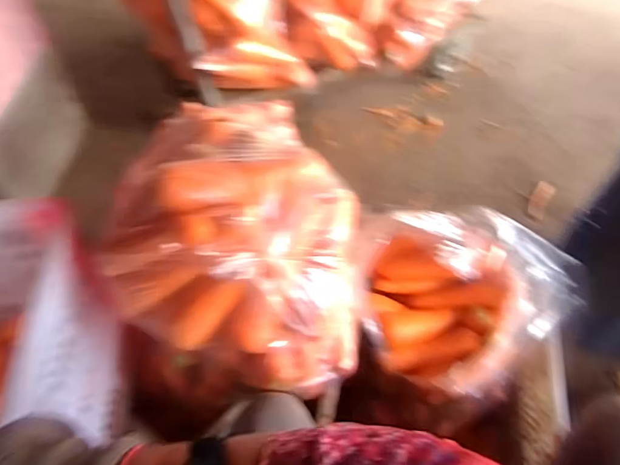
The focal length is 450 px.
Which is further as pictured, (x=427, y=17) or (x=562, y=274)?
(x=427, y=17)

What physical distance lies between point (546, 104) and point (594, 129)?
0.768ft

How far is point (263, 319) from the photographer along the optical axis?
19.82 inches

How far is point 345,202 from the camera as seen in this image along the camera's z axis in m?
0.552

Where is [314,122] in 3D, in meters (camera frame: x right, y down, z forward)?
(0.016, -0.365, 1.508)

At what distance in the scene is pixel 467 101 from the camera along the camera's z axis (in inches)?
64.07

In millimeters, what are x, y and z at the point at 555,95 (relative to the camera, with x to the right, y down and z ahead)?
(960, -539, 1771)

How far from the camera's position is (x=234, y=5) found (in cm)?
102.3

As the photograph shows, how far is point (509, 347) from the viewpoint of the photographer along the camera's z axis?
2.340 ft

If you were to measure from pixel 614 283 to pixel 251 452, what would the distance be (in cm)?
108.4

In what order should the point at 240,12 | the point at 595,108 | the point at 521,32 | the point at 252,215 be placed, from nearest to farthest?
the point at 252,215
the point at 240,12
the point at 595,108
the point at 521,32

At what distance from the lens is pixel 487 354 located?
726 mm

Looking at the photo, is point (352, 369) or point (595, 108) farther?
point (595, 108)

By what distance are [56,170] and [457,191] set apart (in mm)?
1177

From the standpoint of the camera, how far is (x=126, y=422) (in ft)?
2.098

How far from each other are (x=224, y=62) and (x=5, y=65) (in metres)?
0.502

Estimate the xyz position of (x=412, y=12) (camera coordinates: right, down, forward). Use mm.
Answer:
(295, -634, 1303)

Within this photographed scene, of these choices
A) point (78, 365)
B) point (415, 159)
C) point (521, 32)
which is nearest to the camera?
point (78, 365)

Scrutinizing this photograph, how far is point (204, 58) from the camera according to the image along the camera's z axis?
105.6 cm

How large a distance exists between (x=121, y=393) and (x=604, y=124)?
1.729m

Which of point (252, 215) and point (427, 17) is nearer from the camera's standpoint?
point (252, 215)

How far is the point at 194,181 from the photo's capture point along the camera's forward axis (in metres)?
0.461

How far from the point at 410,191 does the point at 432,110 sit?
0.442 m
